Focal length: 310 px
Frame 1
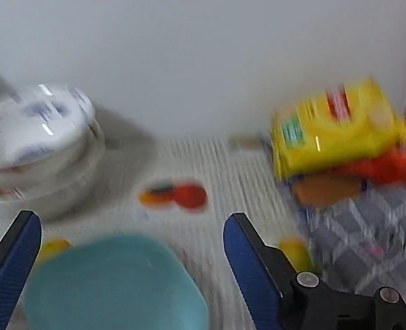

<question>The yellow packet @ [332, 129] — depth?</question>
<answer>361 millimeters</answer>
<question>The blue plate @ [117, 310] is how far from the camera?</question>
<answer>244 millimeters</answer>
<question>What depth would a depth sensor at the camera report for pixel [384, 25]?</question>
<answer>423 millimeters</answer>
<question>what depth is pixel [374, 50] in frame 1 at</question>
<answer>446 millimeters</answer>
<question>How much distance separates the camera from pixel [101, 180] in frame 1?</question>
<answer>384 millimeters</answer>
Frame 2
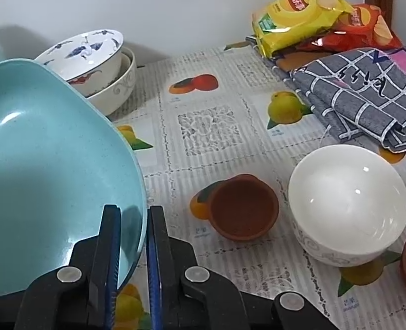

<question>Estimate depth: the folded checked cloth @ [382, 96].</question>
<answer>379 millimeters</answer>
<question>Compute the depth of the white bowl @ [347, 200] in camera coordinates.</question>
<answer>309 millimeters</answer>
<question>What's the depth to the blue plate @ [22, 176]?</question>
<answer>137 millimeters</answer>
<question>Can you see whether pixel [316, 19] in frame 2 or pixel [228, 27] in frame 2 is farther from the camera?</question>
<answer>pixel [228, 27] in frame 2</answer>
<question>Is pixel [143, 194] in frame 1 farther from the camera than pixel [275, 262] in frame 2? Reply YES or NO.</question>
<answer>YES</answer>
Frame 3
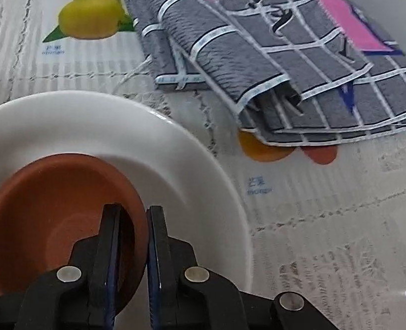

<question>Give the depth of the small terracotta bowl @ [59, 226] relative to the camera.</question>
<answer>117 millimeters</answer>
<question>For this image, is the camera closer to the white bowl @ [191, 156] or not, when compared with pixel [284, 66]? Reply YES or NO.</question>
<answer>YES</answer>
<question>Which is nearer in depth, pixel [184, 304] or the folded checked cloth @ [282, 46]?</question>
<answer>pixel [184, 304]</answer>
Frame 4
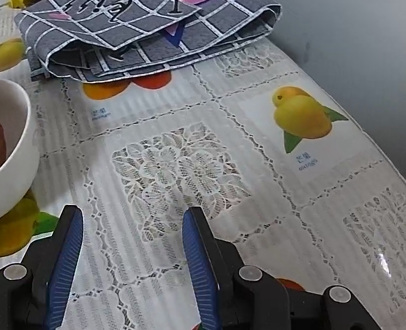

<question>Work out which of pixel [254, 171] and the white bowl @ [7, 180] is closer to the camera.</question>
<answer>the white bowl @ [7, 180]</answer>
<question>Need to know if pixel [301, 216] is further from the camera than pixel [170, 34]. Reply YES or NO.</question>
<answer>NO</answer>
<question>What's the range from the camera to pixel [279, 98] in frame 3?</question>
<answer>189 millimeters</answer>
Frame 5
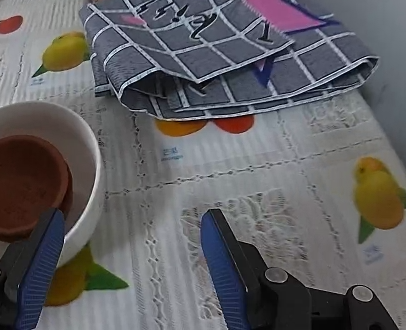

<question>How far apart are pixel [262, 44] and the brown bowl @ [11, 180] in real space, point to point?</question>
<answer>240 millimeters</answer>
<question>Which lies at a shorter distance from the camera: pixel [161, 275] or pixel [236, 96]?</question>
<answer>pixel [161, 275]</answer>
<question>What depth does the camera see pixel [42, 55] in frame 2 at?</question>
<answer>474 millimeters</answer>
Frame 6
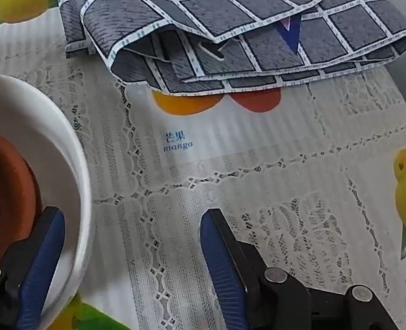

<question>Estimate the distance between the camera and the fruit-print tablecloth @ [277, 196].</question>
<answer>166 millimeters</answer>
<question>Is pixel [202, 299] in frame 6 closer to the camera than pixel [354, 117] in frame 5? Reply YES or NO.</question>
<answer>YES</answer>
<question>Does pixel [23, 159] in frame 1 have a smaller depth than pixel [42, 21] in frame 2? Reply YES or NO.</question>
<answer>YES</answer>
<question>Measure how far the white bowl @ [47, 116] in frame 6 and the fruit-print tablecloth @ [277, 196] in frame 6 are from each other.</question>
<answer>122 millimeters</answer>
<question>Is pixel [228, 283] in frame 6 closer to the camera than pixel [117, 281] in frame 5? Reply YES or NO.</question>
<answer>YES</answer>
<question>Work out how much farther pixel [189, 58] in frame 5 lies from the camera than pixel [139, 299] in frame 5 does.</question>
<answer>73 millimeters</answer>
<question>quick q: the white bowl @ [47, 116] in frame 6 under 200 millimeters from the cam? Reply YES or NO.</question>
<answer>YES</answer>
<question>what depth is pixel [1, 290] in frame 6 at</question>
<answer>63 millimeters</answer>
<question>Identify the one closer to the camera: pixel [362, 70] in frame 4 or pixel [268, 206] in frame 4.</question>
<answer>pixel [268, 206] in frame 4</answer>
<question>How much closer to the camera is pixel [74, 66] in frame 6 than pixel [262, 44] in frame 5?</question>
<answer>94 millimeters</answer>
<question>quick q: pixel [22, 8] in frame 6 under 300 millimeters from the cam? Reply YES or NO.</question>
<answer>YES</answer>
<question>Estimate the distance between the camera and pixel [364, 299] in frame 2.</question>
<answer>244 millimeters</answer>
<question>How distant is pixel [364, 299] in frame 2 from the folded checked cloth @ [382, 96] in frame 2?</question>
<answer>273 millimeters</answer>
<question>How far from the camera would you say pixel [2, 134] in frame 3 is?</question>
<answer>101 millimeters</answer>
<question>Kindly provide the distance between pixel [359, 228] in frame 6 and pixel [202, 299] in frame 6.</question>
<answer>98 millimeters</answer>
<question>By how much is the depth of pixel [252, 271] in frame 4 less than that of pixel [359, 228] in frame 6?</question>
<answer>78 millimeters</answer>
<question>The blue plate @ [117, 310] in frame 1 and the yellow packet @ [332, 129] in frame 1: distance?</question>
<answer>312 millimeters</answer>
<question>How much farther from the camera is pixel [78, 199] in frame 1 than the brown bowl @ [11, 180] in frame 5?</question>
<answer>160 millimeters</answer>
